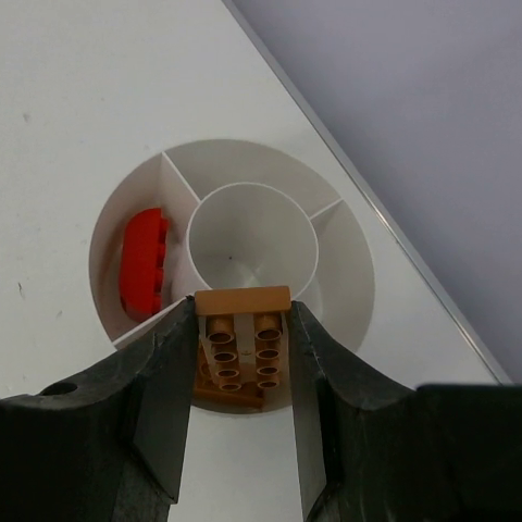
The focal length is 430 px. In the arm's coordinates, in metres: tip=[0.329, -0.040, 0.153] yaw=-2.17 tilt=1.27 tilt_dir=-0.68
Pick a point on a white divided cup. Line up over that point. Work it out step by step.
White divided cup: pixel (250, 236)
Spot straight below the gripper: (242, 311)
Error right in the image ≈ 0.020 m
Error up in the image ≈ 0.065 m
Image right, in the arm's axes = (cos(yaw), sin(yaw)) = (cos(-2.17), sin(-2.17)) = (-0.564, -0.826)
Image up, in the arm's axes = (-sin(yaw), cos(yaw)) = (0.826, -0.564)
Move = error right × image right + error up × image up = 0.020 × (-0.564, -0.826) + 0.065 × (0.826, -0.564) = (0.042, -0.053) m
New position = tip + move = (0.329, -0.040) + (0.042, -0.053) = (0.371, -0.093) m
Distance to move = √(0.042² + (-0.053)²) = 0.068 m
Already lined up (within 0.02 m)? 0.068 ≥ 0.02, so no
